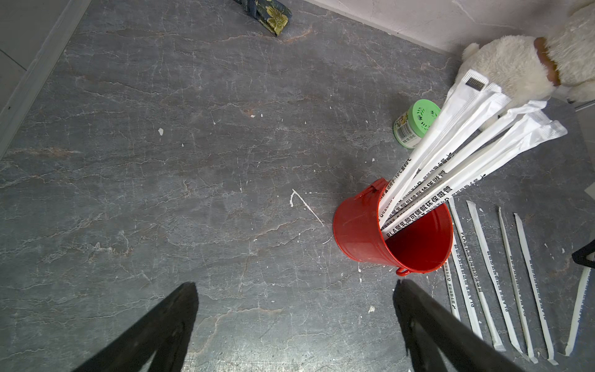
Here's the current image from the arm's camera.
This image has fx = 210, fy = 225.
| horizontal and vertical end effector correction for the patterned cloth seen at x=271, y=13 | left 44 mm, up 163 mm |
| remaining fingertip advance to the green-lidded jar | 285 mm |
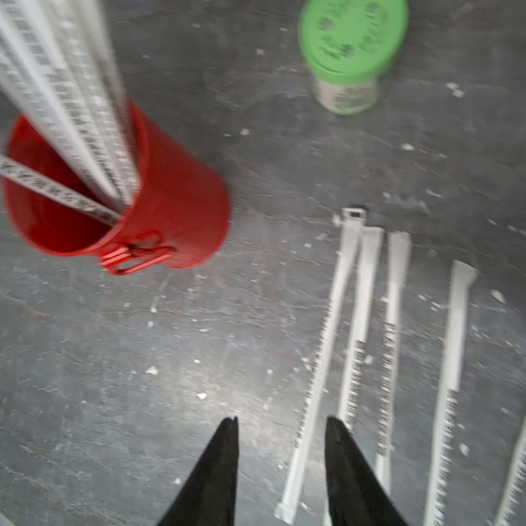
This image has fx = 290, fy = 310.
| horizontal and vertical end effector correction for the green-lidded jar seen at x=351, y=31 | right 42 mm, up 129 mm |
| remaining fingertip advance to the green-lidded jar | 175 mm |
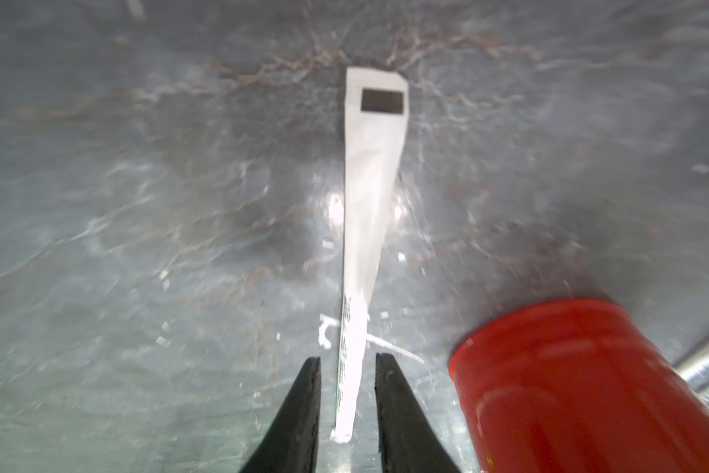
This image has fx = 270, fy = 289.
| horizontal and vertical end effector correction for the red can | right 81 mm, down 8 mm |
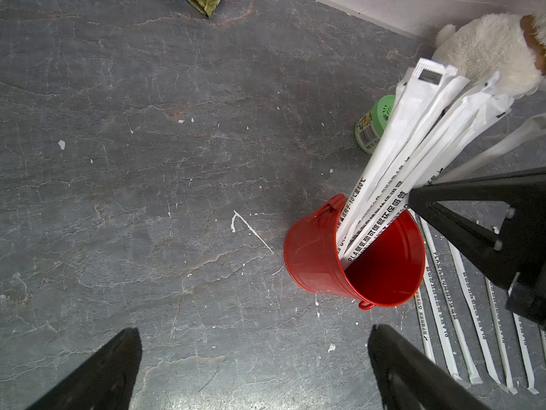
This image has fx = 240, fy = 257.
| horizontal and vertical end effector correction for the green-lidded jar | right 162 mm, up 27 mm |
